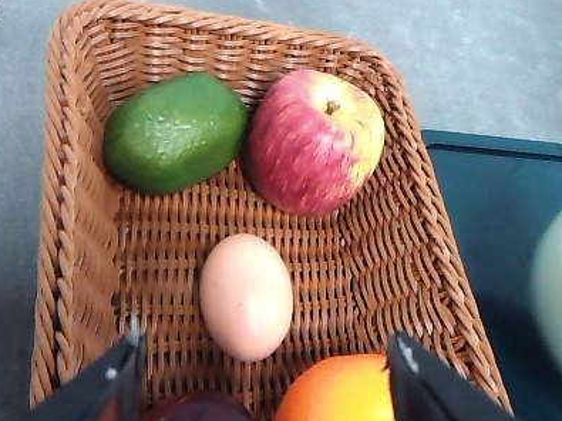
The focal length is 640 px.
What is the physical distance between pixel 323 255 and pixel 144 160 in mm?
117

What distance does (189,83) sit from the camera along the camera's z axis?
1.052ft

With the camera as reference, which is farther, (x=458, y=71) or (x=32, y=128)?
(x=458, y=71)

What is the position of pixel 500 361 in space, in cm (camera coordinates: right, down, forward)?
(12.6, 8.7, 37.6)

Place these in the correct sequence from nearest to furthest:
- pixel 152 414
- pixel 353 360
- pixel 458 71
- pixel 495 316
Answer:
pixel 152 414
pixel 353 360
pixel 495 316
pixel 458 71

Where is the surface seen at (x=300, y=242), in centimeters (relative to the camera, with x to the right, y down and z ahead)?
(1.1, 1.8, 36.5)

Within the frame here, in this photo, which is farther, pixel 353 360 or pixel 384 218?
pixel 384 218

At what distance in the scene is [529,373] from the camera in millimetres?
380

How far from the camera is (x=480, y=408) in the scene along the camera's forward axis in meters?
0.10

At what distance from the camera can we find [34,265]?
0.32 metres

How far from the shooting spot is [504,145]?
469 millimetres

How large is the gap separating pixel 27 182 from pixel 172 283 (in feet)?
0.31

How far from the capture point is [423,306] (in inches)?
12.75

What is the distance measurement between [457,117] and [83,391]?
1.386 ft

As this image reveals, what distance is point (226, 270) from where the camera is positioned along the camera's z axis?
0.981ft

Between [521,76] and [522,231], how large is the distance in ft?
0.53

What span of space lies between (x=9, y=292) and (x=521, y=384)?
0.28 metres

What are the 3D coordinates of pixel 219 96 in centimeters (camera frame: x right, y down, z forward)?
(-3.1, -5.8, 32.6)

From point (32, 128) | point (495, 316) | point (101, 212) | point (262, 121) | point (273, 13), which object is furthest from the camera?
point (273, 13)

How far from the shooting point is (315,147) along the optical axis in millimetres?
317

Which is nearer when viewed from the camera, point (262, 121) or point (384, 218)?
point (262, 121)

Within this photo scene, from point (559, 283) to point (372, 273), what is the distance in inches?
3.69

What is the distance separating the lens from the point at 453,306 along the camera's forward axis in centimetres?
31.4
